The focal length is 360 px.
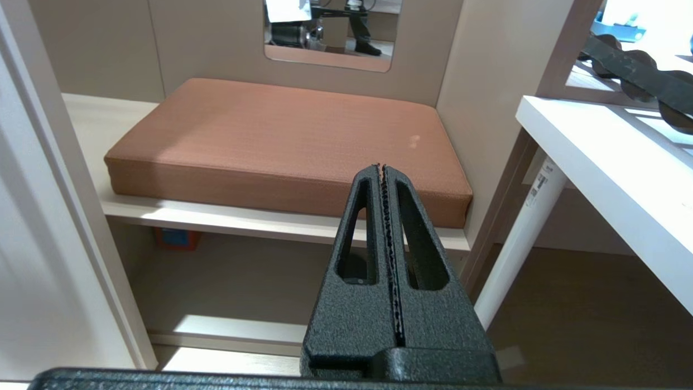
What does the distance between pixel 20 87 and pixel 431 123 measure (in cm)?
77.5

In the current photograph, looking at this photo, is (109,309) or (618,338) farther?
(618,338)

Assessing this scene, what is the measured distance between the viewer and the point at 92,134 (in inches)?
33.23

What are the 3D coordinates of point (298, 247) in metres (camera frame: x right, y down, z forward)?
(-0.148, 0.161, 1.093)

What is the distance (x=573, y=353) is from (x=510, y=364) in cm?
20.9

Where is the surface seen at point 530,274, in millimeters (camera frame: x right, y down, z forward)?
(625, 270, 1211)

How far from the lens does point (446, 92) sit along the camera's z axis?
3.066 ft

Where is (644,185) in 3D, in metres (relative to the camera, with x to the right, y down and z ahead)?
(0.271, -0.009, 0.322)

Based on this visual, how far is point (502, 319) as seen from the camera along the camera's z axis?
41.44 inches

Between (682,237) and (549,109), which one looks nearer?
(682,237)

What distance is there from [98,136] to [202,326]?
0.518m

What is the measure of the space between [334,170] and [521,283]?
2.793 feet

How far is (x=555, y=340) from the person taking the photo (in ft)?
3.355

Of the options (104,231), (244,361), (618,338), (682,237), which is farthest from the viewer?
(618,338)

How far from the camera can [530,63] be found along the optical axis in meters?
0.518

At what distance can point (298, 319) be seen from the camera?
0.923 m

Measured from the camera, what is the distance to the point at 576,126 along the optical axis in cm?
42.5

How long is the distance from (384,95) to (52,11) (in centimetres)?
87.1

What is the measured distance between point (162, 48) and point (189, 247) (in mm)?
551

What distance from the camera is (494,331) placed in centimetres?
101.6

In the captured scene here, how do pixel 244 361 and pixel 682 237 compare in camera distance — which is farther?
pixel 244 361

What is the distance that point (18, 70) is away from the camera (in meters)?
0.417

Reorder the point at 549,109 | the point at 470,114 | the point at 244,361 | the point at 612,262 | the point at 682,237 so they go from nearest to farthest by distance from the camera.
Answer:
the point at 682,237 < the point at 549,109 < the point at 470,114 < the point at 244,361 < the point at 612,262
